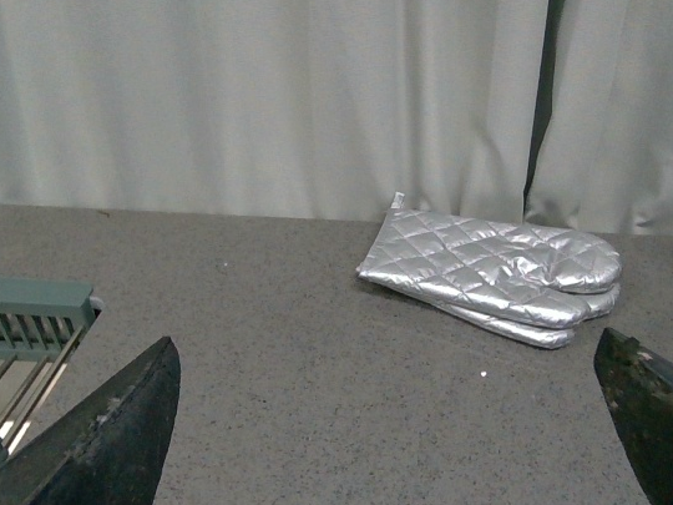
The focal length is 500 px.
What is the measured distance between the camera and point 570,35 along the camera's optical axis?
0.519 meters

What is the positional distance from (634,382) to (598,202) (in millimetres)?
634

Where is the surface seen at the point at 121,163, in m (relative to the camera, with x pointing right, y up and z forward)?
(-0.276, 0.113, 0.636)

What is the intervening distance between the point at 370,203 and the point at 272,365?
0.910 feet

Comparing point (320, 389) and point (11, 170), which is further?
point (11, 170)

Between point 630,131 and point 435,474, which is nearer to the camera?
point 435,474

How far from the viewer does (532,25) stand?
51.2cm

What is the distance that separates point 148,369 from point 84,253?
562 millimetres

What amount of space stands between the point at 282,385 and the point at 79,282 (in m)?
0.240

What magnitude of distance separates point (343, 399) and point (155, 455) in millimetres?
339

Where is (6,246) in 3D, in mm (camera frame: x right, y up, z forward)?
(-396, 7, 591)

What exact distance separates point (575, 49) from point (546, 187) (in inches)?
6.41

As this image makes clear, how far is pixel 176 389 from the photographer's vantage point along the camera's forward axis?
0.096 m

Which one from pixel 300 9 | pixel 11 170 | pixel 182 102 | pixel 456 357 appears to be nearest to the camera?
pixel 456 357

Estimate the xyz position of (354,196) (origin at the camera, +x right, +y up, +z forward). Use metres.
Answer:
(0.023, 0.071, 0.638)

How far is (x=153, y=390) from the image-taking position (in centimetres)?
8.4

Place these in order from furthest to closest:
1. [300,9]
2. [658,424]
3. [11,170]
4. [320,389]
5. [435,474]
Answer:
[11,170]
[300,9]
[320,389]
[435,474]
[658,424]

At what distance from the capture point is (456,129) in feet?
1.933

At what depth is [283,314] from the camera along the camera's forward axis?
0.501 metres

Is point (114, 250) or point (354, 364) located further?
point (114, 250)

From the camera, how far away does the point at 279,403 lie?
1.336 ft

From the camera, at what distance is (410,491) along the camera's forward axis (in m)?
0.346

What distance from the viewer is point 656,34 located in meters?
0.538
